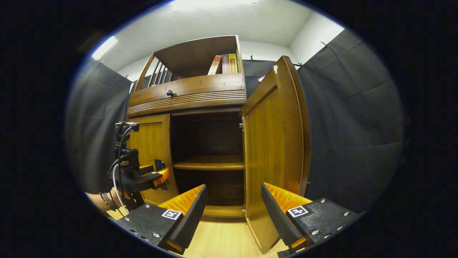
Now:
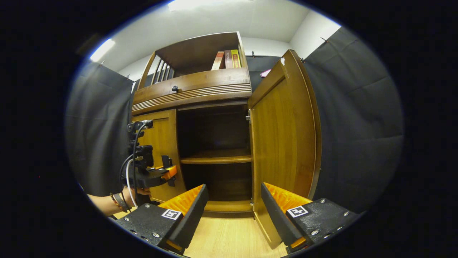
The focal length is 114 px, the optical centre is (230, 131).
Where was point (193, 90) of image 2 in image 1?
[188, 95]
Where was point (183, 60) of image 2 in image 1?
[181, 62]
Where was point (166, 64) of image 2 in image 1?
[164, 66]
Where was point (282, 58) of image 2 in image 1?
[275, 65]
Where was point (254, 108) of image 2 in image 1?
[248, 115]
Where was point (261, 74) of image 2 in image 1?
[258, 79]
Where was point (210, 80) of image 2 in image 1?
[205, 85]
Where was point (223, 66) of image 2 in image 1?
[220, 71]
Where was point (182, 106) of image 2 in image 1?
[176, 111]
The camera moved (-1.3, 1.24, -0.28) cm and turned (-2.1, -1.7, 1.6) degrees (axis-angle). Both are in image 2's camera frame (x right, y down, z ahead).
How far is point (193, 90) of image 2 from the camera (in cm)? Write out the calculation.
In image 1: (188, 95)
Lens distortion: too large to triangulate
Depth by eye ≈ 41.6 cm
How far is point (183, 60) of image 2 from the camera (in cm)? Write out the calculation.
In image 1: (181, 62)
Lens distortion: too large to triangulate
Depth by eye ≈ 73.3 cm
